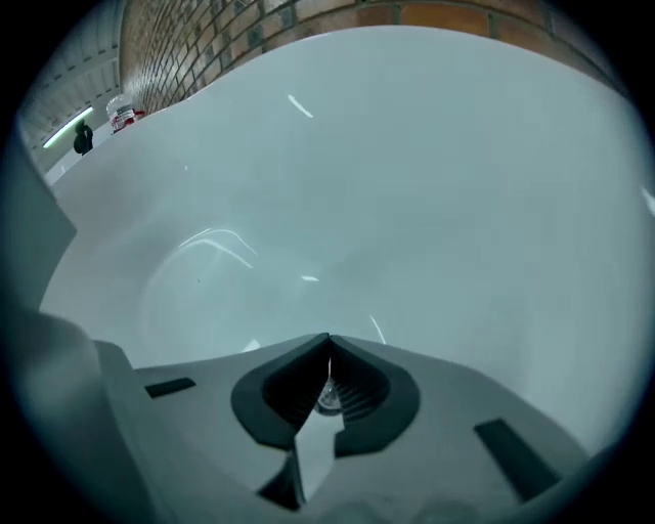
Prompt: What's the camera depth reading for the spot at pixel (394,131), in cm? A rough figure will do.
Response: 13

Prompt: What's the camera depth reading for the spot at pixel (328,312), in cm? A rough figure will do.
Response: 28

Prompt: Give the depth of the spot at pixel (297,281) relative to the camera. Answer in cm. A rough figure will do.
Response: 30

Prompt: How far off is the spot at pixel (394,131) from the spot at pixel (357,245), in cm? A rough figure will do.
Response: 16

Prompt: Give an estimate of the distance between the spot at pixel (297,281) and the spot at pixel (197,256). Answer in cm. A rough figure will do.
Response: 37

Prompt: How far from the camera would you say the spot at pixel (199,252) is, in cm? A rough figure will do.
Response: 40

Prompt: Is the spot at pixel (197,256) nearer the camera than the spot at pixel (293,360), or is it the reverse?
Response: spot at pixel (293,360)

